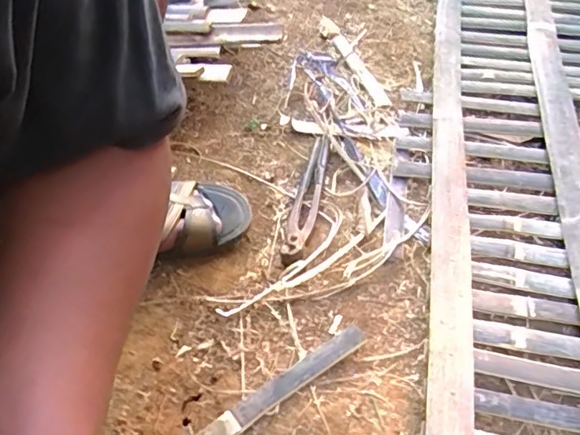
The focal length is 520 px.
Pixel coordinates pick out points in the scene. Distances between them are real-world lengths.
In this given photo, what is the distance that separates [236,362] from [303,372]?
0.072m

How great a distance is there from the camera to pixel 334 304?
572 millimetres

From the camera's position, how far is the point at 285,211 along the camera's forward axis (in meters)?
0.663

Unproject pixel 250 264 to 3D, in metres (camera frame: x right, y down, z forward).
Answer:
(-0.045, 0.054, 0.612)

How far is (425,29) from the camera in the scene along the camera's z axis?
0.944 m

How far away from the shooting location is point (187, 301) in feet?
1.908

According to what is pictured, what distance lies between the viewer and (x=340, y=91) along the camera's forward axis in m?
0.802

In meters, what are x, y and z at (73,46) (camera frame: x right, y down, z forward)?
(-0.097, -0.077, 0.235)

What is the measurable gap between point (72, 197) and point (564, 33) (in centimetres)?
90.0

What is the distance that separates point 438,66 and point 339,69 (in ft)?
0.527

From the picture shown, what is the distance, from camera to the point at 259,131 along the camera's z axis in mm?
770

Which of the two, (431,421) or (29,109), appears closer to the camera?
(29,109)

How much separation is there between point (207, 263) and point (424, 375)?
0.869 feet

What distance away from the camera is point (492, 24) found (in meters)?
0.916

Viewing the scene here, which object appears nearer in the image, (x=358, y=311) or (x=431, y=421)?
(x=431, y=421)

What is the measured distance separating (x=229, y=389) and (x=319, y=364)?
0.090 metres

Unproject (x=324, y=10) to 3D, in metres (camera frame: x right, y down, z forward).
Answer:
(0.068, -0.412, 1.021)

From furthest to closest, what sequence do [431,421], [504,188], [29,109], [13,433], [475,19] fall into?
[475,19] > [504,188] > [431,421] > [13,433] > [29,109]

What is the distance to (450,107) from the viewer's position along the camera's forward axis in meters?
0.758

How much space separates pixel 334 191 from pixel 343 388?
0.271m

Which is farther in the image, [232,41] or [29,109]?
[232,41]

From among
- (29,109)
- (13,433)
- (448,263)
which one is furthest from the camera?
(448,263)

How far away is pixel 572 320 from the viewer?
0.529m
